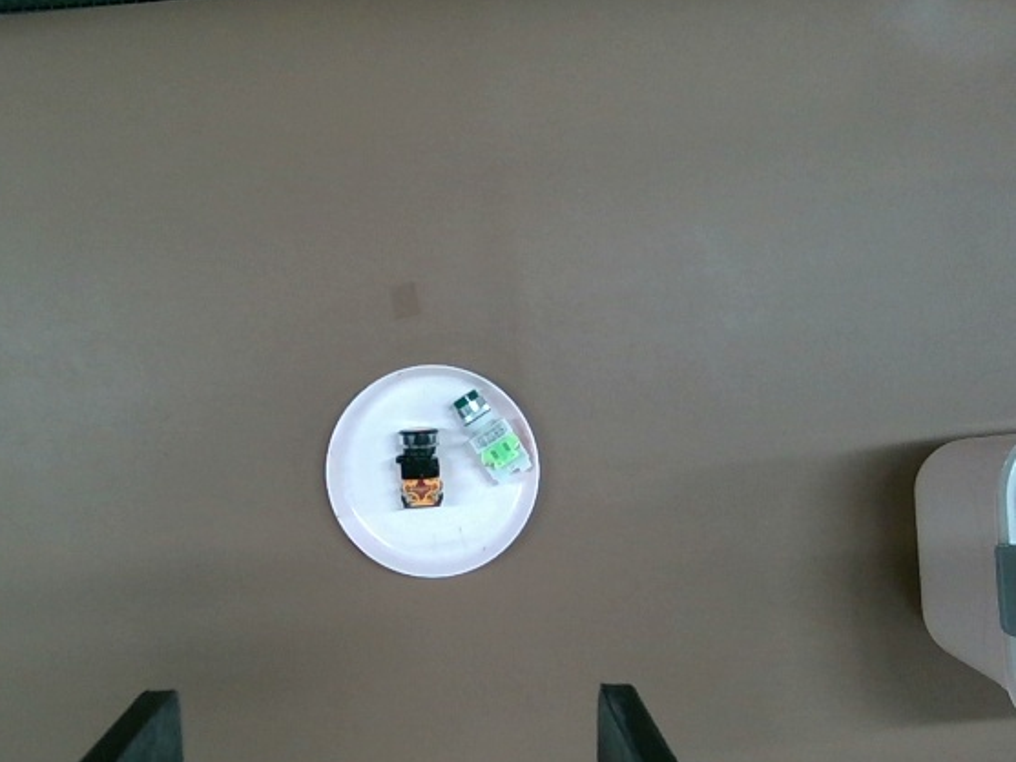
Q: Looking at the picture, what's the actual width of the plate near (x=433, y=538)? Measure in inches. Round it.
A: 7 inches
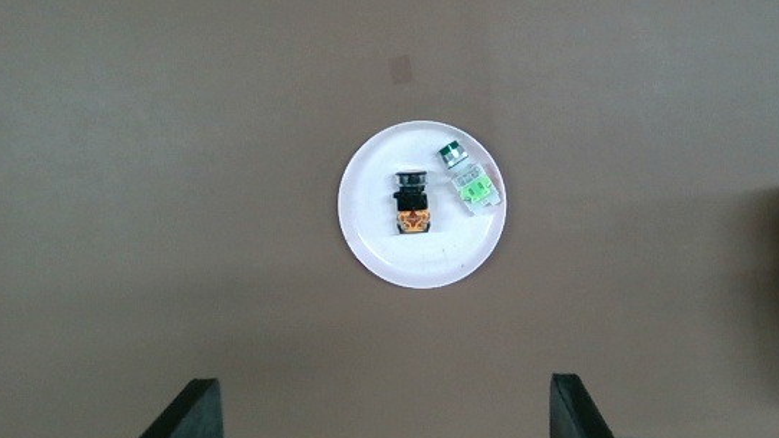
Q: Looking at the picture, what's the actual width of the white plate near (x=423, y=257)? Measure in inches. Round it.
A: 7 inches
